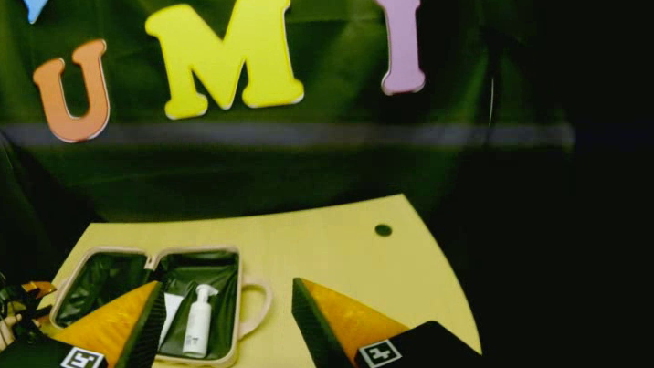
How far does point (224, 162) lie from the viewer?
0.780 meters

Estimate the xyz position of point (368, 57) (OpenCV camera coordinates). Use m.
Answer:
(0.127, -0.348, 0.691)

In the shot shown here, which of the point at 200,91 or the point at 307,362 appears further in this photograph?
the point at 200,91

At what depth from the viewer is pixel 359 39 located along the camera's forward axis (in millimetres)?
667

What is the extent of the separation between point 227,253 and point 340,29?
67.7 centimetres

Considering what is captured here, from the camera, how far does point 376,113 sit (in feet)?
2.571

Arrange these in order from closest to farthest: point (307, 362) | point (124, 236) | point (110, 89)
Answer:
point (307, 362) < point (110, 89) < point (124, 236)

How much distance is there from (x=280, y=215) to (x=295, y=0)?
2.217ft

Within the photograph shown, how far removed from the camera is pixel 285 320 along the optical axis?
0.566 m

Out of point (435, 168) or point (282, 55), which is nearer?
point (282, 55)

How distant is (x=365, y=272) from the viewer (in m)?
0.695

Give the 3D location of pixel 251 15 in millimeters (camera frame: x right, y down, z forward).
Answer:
(-139, -453, 594)

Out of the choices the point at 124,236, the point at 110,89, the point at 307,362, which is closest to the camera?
the point at 307,362

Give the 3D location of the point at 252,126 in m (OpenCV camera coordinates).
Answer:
(-0.184, -0.169, 0.739)

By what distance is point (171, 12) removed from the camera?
1.813 feet

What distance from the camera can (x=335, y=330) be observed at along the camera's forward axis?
106 mm

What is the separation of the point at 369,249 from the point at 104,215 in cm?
88.8

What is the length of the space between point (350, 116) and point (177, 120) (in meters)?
0.454

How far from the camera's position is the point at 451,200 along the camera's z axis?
1.016m

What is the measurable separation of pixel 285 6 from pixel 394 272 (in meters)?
0.747

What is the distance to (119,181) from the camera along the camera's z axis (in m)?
0.776

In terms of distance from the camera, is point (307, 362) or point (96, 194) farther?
point (96, 194)

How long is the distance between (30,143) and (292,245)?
38.87 inches
